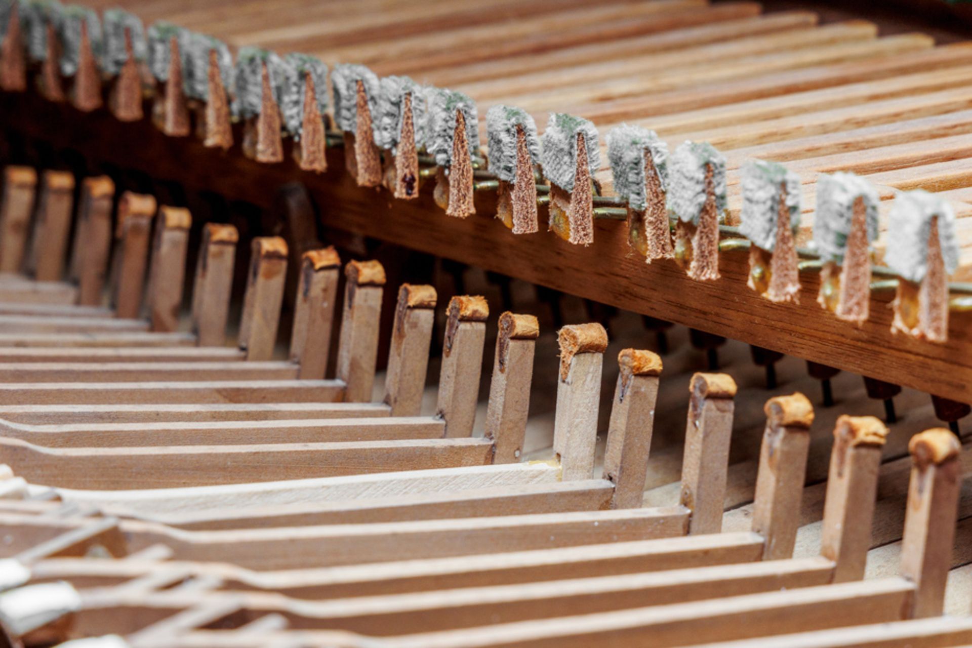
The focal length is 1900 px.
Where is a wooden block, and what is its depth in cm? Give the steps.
Position in the image: (781, 474)
Endpoints: (772, 560), (791, 395)
Apparent size = sqrt((791 - 772)^2 + (560 - 395)^2) = 166 px
Real size ≈ 3.6 cm
Distance = focal length * real size / apparent size = 1900 * 3.6 / 166 = 41.2 cm
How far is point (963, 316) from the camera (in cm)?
39.9
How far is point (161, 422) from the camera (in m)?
0.464
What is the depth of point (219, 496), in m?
0.415
